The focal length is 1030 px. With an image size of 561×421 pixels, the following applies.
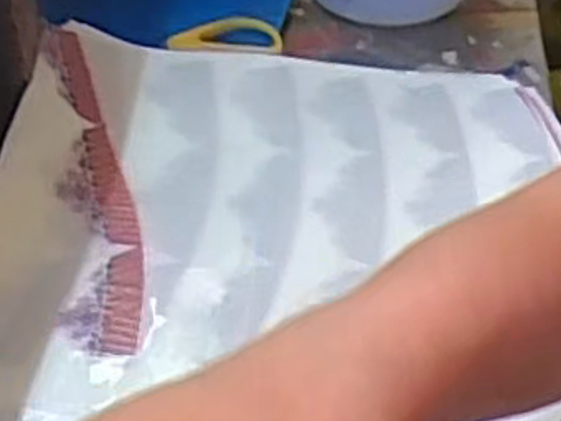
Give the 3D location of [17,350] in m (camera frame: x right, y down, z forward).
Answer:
(-0.106, 0.058, 0.439)

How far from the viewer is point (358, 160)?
20.50 inches

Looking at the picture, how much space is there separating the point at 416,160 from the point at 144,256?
0.473 ft

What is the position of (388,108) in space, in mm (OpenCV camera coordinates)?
(59, -56, 557)

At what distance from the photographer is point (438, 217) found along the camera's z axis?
48.8cm

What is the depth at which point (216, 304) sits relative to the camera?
45.3cm

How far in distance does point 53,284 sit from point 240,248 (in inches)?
3.26

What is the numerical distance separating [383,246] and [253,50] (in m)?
0.159

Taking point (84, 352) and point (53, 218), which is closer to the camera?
point (84, 352)

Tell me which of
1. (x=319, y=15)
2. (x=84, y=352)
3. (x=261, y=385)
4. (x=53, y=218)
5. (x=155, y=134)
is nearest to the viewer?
(x=261, y=385)

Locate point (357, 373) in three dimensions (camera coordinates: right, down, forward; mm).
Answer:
(18, 37, 235)

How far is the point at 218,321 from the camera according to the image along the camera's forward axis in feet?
1.463

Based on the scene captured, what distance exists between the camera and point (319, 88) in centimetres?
56.7

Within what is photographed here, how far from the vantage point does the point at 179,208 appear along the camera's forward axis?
0.506m

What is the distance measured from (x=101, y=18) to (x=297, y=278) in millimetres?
273

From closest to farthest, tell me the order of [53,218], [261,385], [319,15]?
[261,385], [53,218], [319,15]

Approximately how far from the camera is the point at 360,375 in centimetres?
23.4

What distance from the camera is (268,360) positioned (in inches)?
9.62

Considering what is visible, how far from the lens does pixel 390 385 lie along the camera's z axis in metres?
0.234

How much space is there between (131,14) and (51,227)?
9.06 inches

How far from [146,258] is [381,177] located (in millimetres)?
121

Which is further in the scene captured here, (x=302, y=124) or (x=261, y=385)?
(x=302, y=124)

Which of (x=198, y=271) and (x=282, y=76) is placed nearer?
(x=198, y=271)
